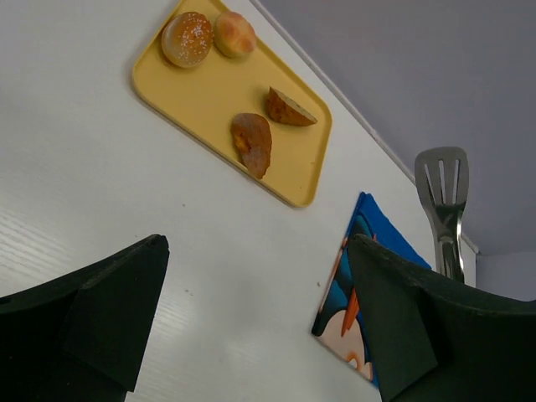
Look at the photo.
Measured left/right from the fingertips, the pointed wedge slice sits 3 cm to the right.
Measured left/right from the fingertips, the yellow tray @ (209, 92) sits 7 cm to the left.
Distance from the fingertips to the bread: 30 cm.
